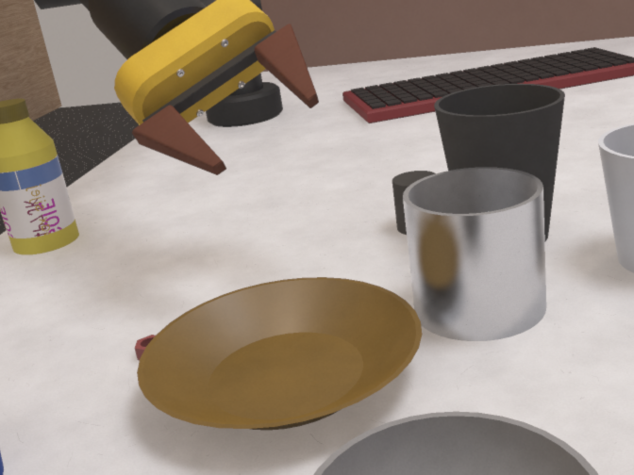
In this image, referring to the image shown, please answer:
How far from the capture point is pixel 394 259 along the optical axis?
0.546 meters

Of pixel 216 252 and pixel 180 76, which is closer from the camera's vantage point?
pixel 180 76

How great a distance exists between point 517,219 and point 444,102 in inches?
6.24

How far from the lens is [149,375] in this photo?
406 mm

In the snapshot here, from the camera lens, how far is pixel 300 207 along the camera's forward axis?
0.669 m

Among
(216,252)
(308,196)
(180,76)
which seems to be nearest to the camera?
(180,76)

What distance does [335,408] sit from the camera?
0.352 m

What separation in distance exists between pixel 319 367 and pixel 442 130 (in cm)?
18.8

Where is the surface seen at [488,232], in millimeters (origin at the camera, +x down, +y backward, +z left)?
(-3, -405, -89)

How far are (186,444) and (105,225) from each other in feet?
1.157

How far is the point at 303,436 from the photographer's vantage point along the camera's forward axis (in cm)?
37.5

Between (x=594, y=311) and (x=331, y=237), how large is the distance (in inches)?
8.59

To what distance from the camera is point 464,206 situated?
1.573ft

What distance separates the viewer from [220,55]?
19.66 inches

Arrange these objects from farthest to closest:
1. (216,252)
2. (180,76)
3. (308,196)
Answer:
(308,196) > (216,252) > (180,76)

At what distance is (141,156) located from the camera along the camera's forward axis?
0.894 m

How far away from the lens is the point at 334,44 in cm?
124.8

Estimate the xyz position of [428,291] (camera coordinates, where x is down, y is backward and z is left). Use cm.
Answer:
(3.0, -43.6, -6.3)

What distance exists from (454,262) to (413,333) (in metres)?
0.045

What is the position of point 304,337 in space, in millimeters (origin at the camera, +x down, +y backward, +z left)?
(58, -454, 7)

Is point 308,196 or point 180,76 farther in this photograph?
point 308,196

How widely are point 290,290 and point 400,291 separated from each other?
0.073m
